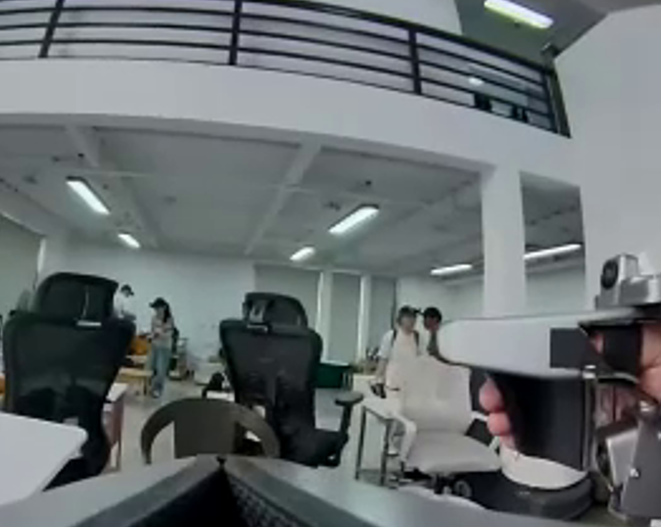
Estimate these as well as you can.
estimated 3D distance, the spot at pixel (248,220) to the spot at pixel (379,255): 2.14 m
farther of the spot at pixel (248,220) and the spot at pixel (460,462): The spot at pixel (248,220)
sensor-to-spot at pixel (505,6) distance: 4.22 m
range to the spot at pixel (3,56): 2.22 m
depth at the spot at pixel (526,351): 0.20 m
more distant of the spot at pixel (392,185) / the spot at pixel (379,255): The spot at pixel (379,255)
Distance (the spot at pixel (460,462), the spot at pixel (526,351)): 2.14 m
